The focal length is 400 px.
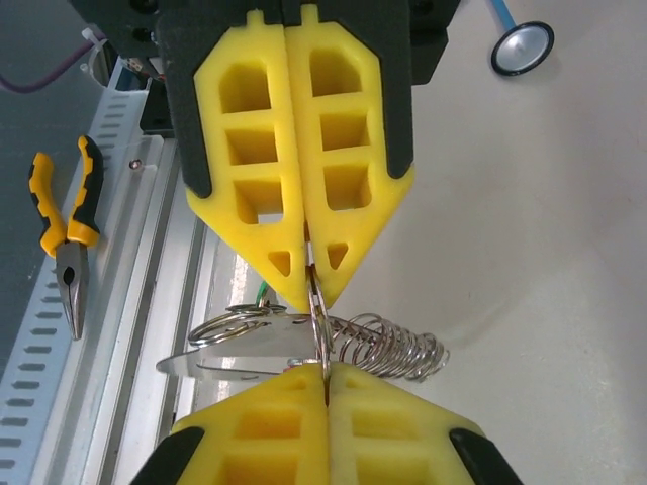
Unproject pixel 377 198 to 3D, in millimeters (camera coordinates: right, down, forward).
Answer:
(12, -10, 88)

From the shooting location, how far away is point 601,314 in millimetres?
234

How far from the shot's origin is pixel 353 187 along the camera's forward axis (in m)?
0.095

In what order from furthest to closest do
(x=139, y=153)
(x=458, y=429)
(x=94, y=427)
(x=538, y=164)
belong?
(x=139, y=153), (x=538, y=164), (x=94, y=427), (x=458, y=429)

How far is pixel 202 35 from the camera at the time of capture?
0.081m

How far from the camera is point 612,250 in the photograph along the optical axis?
25.0cm

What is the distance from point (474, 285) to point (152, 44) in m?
0.217

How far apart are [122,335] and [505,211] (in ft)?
0.875

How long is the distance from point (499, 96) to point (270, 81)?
286 mm

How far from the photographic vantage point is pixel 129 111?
338mm

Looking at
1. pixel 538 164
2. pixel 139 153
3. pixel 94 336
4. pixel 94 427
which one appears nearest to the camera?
pixel 94 427

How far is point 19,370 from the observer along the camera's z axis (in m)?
0.251

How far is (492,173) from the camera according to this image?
28.2 centimetres

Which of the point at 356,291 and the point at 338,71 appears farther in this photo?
the point at 356,291

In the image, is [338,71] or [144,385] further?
[144,385]

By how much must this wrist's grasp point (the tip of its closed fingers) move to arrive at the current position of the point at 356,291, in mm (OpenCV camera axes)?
(21, -2, 161)

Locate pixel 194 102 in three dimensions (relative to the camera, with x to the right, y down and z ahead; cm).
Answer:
(-2.7, -2.9, 8.3)

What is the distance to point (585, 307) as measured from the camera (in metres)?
0.237

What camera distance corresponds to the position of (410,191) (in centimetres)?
28.2

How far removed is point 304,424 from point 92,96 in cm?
38.2

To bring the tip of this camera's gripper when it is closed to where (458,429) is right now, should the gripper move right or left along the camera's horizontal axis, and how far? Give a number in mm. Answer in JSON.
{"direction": "right", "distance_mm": 20}

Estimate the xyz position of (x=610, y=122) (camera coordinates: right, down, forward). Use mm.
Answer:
(214, -89, 291)

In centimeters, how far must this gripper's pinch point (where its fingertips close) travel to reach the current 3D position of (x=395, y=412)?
2.6

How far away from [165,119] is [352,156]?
281 mm

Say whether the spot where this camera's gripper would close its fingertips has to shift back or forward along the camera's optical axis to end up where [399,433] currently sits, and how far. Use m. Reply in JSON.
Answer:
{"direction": "back", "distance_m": 0.023}

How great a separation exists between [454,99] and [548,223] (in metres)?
0.122

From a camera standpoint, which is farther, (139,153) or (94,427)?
(139,153)
